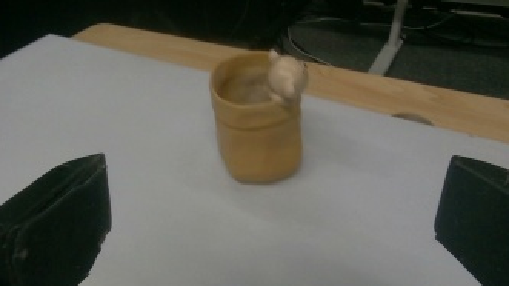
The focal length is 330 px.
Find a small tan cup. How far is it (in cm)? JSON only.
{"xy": [257, 126], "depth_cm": 23.7}
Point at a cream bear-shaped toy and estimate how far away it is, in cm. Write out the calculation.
Pixel: (286, 77)
Opposite edges: (284, 104), (289, 58)
Apparent span = sqrt((289 - 284)**2 + (104 - 58)**2) = 46 px
Real span ~ 3.0 cm
Depth = focal length * real span / apparent span = 330 * 3.0 / 46 = 21.5 cm
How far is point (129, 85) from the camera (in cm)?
40.9
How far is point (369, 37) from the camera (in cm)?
174.3
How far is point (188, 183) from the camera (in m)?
0.29
